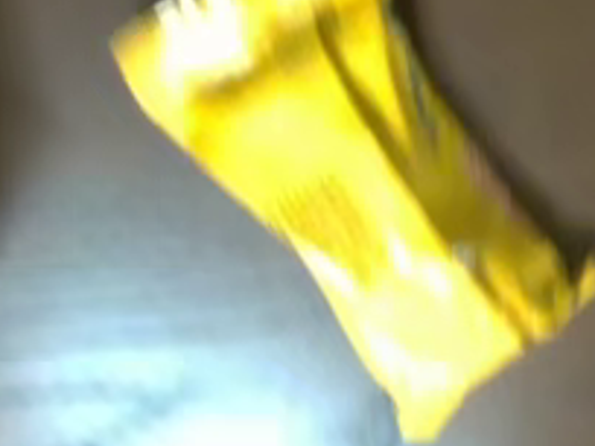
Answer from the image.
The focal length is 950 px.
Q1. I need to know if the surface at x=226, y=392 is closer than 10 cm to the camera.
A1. no

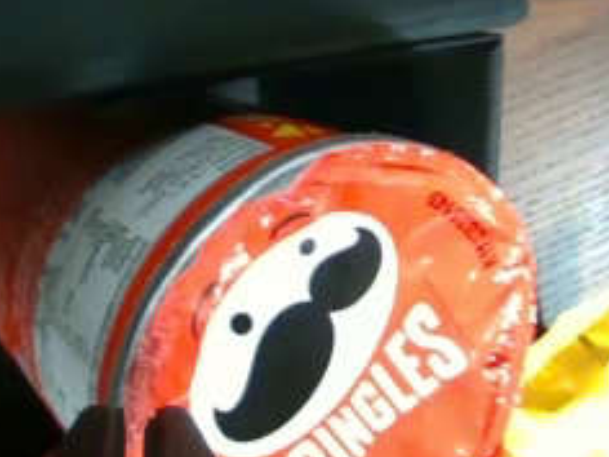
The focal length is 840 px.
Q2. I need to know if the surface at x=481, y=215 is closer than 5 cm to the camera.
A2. no

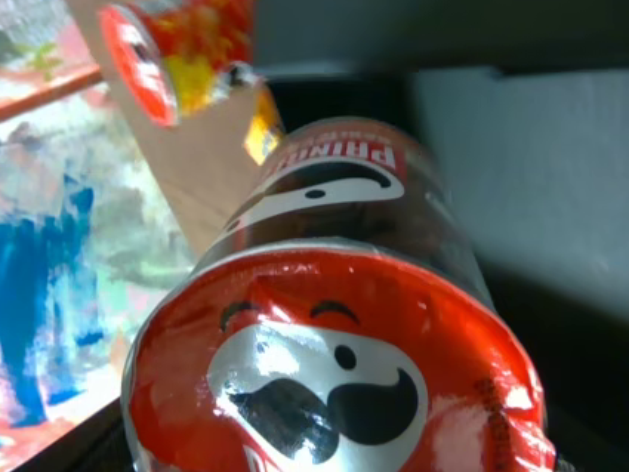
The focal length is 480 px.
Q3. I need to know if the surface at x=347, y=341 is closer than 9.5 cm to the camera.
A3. yes

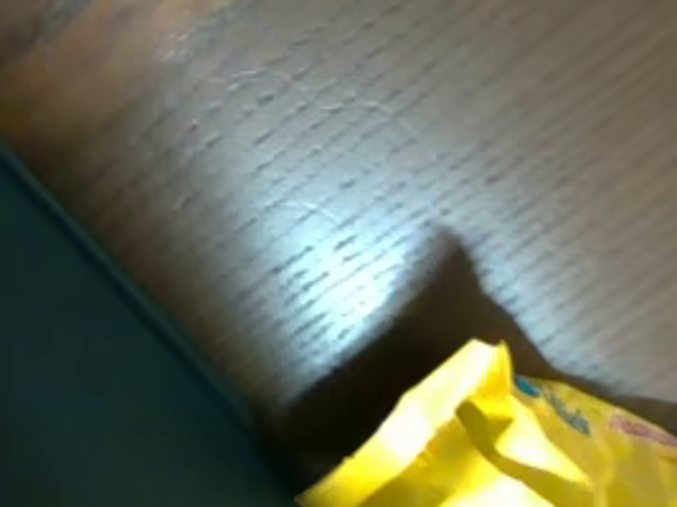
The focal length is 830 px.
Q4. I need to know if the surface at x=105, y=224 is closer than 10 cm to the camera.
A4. no

